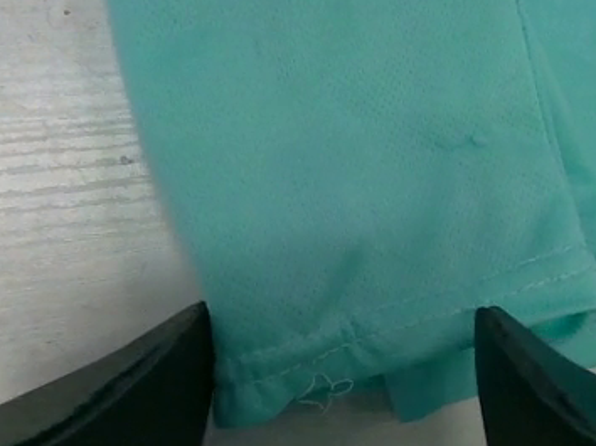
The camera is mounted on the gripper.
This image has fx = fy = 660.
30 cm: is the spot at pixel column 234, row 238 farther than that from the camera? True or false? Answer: false
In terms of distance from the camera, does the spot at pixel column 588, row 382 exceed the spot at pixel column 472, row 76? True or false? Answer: false
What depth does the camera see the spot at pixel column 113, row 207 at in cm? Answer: That's 15.5 cm.
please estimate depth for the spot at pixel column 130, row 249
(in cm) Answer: Estimated at 15.6 cm.
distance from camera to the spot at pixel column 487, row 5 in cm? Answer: 16.5 cm from the camera.
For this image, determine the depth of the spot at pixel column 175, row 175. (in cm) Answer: About 15.3 cm.
